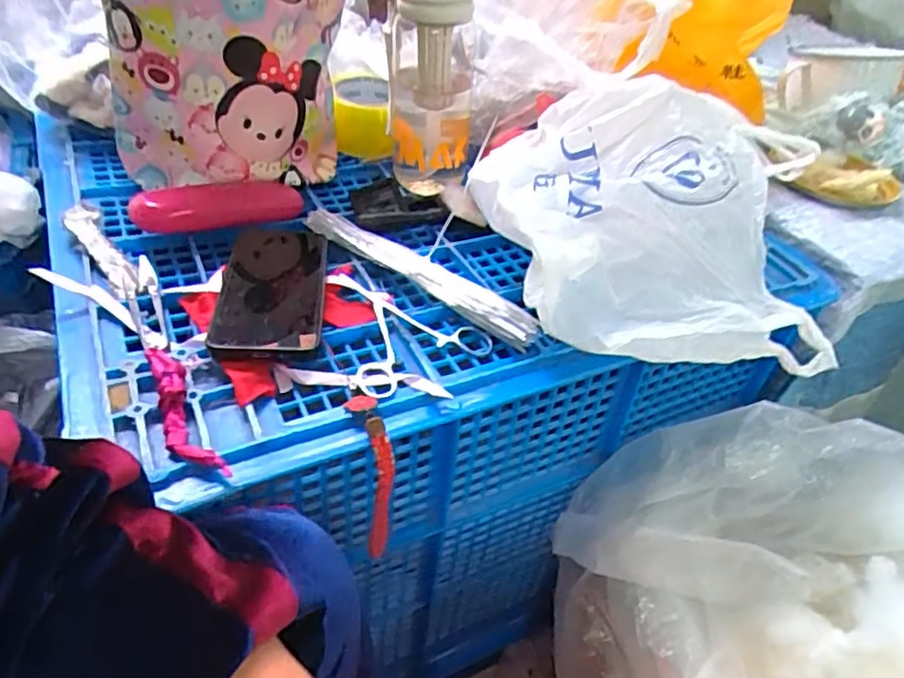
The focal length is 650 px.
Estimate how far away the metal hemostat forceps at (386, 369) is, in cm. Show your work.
Endpoints: (326, 279), (490, 352)
True span ≈ 14.5 cm
Apparent span = √((490 - 326)² + (352 - 279)²) = 180 px
Distance from the camera = focal length × true span / apparent span = 650 × 14.5 / 180 = 52.4 cm
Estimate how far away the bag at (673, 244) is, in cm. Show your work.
Endpoints: (480, 162), (809, 162)
True span ≈ 27.2 cm
Apparent span = 809 - 480 = 329 px
Distance from the camera = focal length × true span / apparent span = 650 × 27.2 / 329 = 53.7 cm
